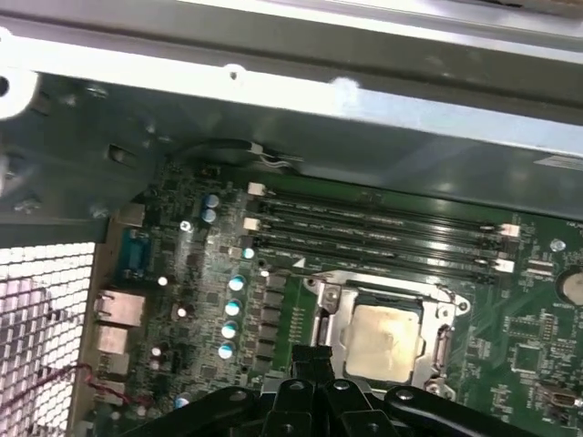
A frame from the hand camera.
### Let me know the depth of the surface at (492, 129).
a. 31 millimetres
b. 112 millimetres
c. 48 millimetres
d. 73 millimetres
d. 73 millimetres

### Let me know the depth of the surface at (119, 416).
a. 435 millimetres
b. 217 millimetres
b. 217 millimetres

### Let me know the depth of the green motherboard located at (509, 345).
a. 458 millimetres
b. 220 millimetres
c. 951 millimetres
b. 220 millimetres

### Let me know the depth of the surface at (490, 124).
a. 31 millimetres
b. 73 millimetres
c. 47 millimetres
b. 73 millimetres

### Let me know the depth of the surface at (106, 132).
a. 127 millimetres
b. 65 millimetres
a. 127 millimetres

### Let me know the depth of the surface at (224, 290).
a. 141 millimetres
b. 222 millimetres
b. 222 millimetres

